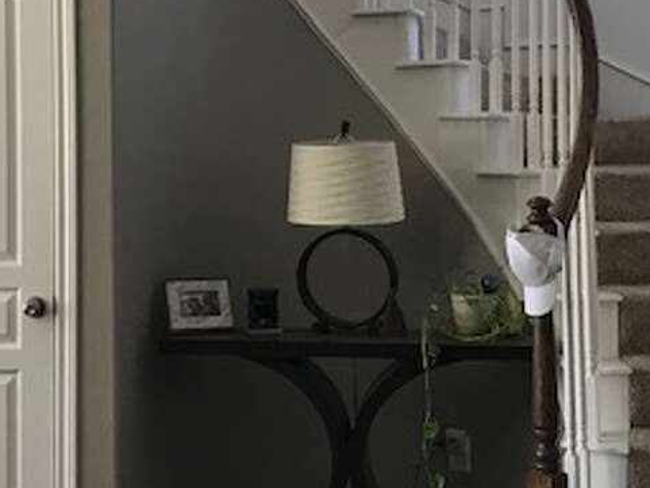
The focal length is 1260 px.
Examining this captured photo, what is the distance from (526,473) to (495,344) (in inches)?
28.3

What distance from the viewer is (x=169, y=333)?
4.04m

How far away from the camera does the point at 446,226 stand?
443 cm

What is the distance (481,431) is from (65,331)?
1.52 metres

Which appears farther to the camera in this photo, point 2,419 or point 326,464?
point 326,464

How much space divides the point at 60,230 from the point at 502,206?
4.92ft

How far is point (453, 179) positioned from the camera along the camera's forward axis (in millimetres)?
4401

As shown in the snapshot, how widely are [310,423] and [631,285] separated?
1.21 meters

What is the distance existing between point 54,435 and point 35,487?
168mm

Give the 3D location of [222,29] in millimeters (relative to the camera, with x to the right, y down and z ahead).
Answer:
(-356, -745, 4302)

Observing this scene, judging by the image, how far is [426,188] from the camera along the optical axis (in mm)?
4441

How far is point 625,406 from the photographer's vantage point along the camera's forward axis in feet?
12.3

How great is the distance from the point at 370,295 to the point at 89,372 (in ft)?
3.64

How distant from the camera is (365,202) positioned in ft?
12.8

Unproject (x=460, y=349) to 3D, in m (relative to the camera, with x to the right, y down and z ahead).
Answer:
(0.40, 0.31, 3.88)

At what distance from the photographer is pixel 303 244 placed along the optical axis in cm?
450

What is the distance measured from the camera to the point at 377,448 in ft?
14.9

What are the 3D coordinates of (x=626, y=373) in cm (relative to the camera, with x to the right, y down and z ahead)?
(86, 37, 373)

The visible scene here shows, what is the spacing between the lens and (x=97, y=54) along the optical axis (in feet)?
12.5
